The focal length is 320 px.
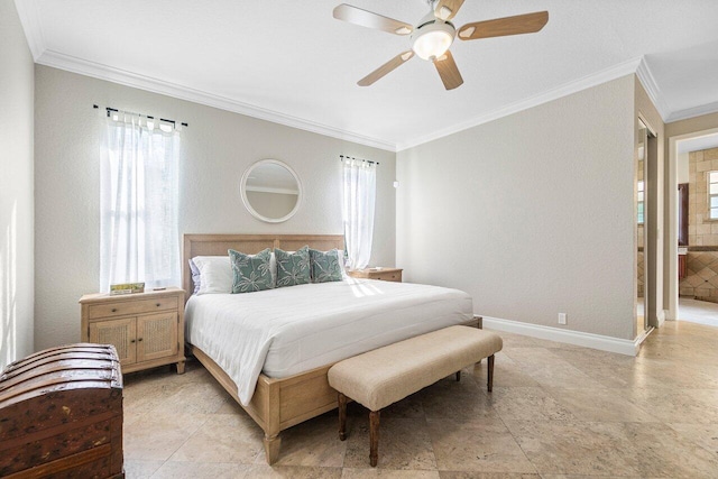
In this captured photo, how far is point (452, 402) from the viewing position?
2.31m

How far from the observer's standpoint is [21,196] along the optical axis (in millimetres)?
2271

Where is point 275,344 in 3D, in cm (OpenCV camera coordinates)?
(-47, 59, 176)

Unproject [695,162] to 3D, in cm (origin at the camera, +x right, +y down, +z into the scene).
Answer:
(624, -144, 588)

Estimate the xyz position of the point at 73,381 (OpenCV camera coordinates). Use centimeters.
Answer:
(-120, 60, 133)

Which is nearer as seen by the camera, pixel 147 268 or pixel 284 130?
pixel 147 268

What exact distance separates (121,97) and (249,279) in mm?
2133

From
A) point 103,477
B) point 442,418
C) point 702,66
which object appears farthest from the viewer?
point 702,66

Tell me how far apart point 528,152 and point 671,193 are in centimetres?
224

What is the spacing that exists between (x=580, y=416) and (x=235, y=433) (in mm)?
2238

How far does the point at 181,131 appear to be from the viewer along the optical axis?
3.32m

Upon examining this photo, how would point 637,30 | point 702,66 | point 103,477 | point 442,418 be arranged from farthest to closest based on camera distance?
point 702,66 → point 637,30 → point 442,418 → point 103,477

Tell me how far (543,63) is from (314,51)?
213cm

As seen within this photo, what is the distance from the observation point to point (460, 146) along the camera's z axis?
14.8 ft

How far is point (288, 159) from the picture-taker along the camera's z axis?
415 centimetres

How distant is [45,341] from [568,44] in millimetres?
5073

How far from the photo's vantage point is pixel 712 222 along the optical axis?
5746 mm

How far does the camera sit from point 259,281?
310 centimetres

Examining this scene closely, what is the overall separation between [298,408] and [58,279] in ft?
8.23

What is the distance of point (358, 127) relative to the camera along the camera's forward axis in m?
4.60

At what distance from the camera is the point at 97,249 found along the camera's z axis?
9.48ft

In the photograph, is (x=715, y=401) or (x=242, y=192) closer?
(x=715, y=401)
